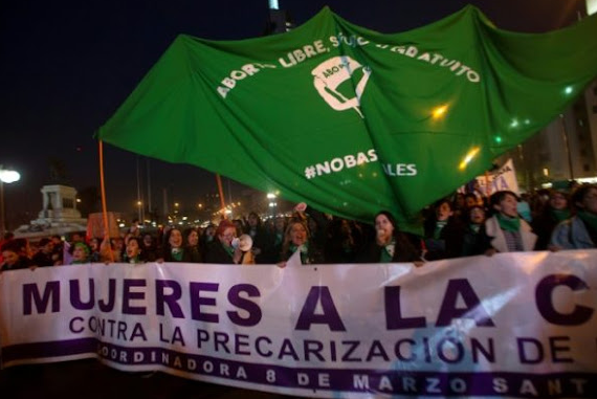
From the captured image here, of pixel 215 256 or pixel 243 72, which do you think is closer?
pixel 243 72

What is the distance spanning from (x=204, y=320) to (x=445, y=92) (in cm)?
307

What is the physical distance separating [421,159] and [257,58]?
1862mm

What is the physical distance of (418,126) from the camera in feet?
11.5

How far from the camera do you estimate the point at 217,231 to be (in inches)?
216

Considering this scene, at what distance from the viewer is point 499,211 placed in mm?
4256

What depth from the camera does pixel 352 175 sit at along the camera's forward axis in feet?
11.5

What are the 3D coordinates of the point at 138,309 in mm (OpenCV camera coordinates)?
(-1628, 1121, 3981)

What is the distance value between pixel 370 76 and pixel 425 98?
0.55 metres

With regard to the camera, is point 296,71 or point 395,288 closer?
point 395,288

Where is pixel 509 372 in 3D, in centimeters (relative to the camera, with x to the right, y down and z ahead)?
(155, 127, 286)

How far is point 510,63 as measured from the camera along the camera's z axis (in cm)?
353

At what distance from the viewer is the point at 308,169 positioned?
3.56m

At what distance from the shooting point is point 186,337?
373 cm

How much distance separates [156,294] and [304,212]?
11.9ft

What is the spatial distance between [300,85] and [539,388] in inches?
123

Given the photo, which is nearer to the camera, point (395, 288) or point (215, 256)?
point (395, 288)

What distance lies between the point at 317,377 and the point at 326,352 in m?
0.22

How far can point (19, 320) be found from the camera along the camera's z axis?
4.59 metres

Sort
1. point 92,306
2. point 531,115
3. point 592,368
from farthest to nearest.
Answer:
point 92,306 → point 531,115 → point 592,368

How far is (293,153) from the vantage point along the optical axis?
11.9 feet

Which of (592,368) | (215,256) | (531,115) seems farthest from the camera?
(215,256)

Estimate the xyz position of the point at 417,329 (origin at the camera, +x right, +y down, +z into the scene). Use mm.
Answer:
(941, 1027, 3082)
